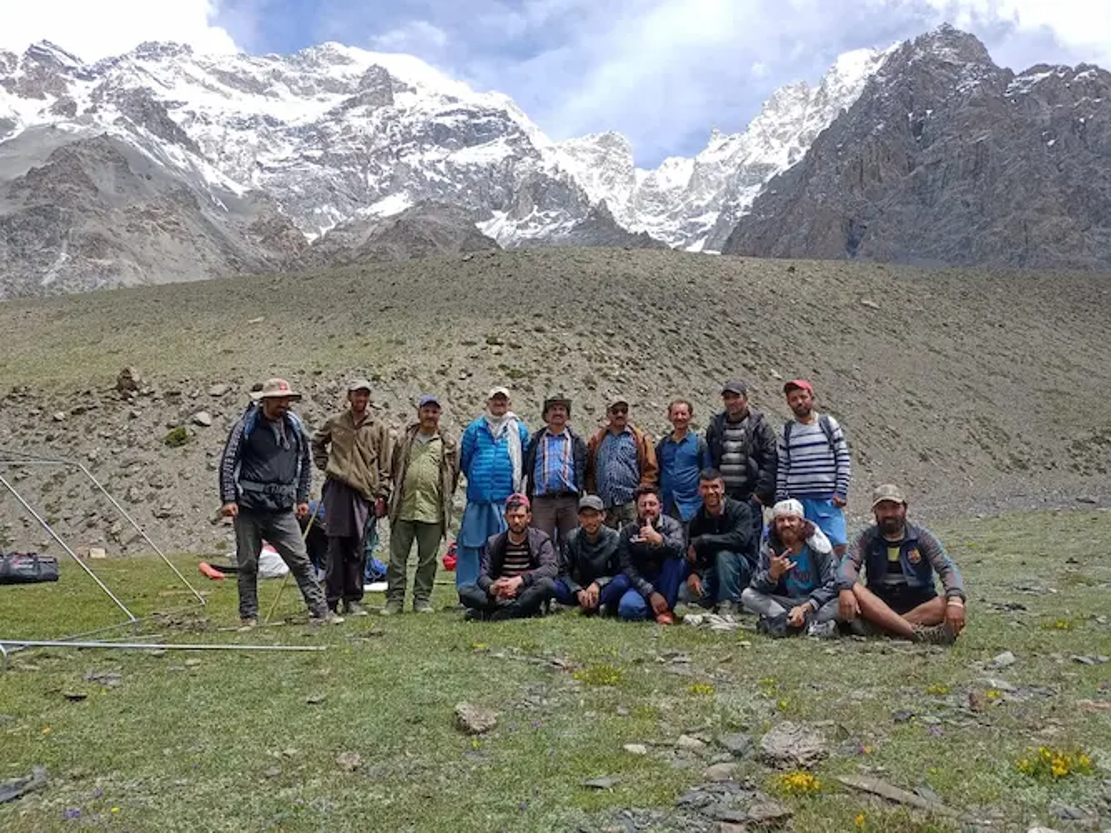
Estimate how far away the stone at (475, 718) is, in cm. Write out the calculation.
Edge pixels: (453, 718), (497, 718)
Physical size ~ 31.1 cm
Apparent size = 497 - 453 = 44 px
Focal length ~ 900 px
Depth = focal length * physical size / apparent size = 900 * 31.1 / 44 = 636.1 cm
